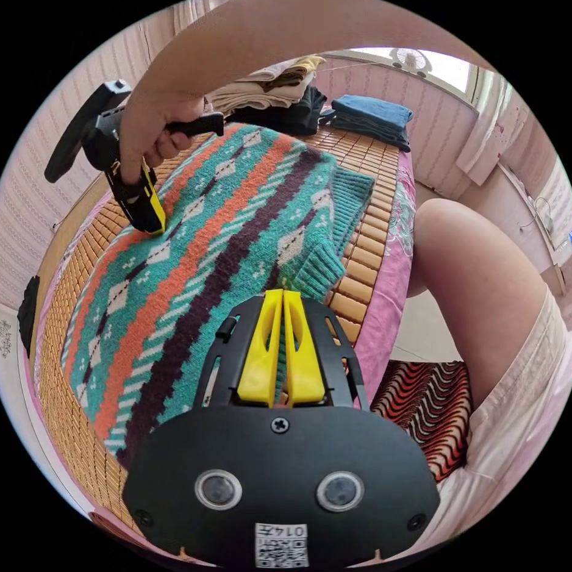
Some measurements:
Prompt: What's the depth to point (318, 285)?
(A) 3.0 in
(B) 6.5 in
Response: B

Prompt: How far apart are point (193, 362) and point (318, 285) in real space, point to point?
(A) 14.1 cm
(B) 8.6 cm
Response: A

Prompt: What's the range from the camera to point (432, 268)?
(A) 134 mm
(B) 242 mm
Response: B

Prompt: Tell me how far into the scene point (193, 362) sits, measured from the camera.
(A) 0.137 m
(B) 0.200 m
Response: A

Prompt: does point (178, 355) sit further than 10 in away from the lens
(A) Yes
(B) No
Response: B

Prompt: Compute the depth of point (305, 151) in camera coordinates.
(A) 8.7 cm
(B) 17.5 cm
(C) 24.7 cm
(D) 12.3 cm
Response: C

